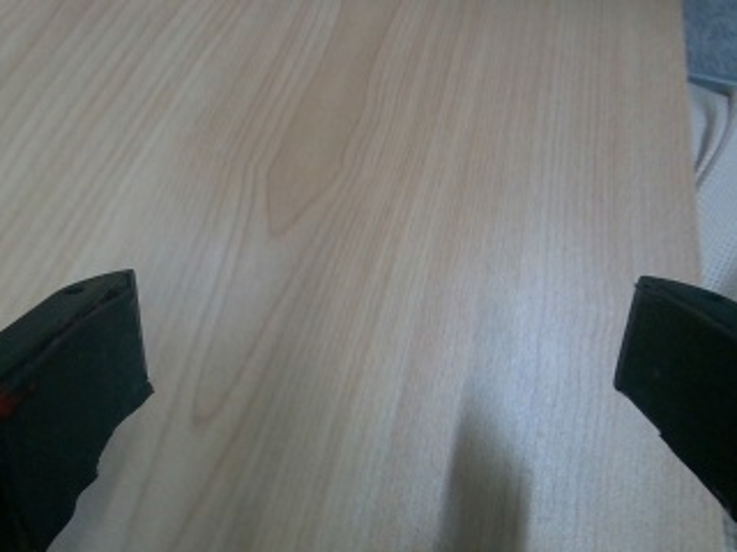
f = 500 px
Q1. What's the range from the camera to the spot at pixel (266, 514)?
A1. Depth: 11.1 cm.

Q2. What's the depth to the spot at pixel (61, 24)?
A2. Roughly 18.9 cm.

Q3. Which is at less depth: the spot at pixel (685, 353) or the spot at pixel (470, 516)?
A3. The spot at pixel (685, 353) is nearer.

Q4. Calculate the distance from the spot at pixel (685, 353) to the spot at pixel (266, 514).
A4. About 8.9 cm apart.

